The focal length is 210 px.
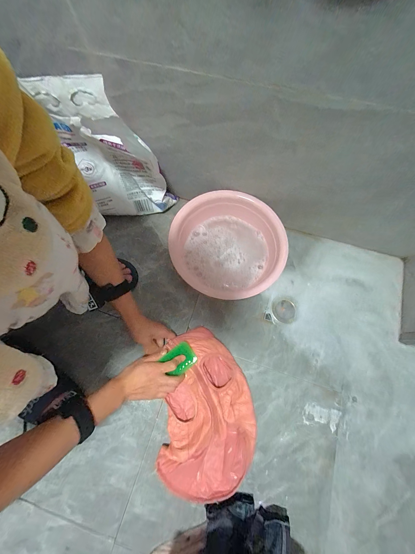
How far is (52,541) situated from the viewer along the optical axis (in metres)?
0.411

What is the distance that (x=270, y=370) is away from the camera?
51.1 centimetres

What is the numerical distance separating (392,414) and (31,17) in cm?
103.0

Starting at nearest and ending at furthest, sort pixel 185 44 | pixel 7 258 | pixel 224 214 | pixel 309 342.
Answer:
1. pixel 7 258
2. pixel 185 44
3. pixel 309 342
4. pixel 224 214

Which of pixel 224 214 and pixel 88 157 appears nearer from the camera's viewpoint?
pixel 88 157

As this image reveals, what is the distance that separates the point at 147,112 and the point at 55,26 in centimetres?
16.7

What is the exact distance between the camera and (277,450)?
0.465 m

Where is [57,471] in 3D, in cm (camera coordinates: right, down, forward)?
(-31.9, 41.3, 44.5)

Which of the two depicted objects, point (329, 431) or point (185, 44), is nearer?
point (185, 44)

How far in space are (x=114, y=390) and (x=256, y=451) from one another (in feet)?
1.098

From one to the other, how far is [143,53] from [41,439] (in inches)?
24.08

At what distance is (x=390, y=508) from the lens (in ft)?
1.425

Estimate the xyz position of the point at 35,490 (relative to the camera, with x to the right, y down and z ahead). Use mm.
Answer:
(-358, 442, 436)

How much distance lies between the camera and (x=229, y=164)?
0.486m

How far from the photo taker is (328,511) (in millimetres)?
431

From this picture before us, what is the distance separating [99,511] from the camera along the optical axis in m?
0.427

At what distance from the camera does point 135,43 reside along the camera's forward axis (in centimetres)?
33.3

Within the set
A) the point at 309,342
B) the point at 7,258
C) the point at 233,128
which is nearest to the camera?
the point at 7,258

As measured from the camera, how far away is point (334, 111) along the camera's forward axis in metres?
0.341

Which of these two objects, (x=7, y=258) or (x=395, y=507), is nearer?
(x=7, y=258)

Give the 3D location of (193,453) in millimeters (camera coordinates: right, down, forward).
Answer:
(-30, 366, 437)

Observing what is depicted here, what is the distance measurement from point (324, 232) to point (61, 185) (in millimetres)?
604

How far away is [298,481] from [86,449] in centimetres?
46.3
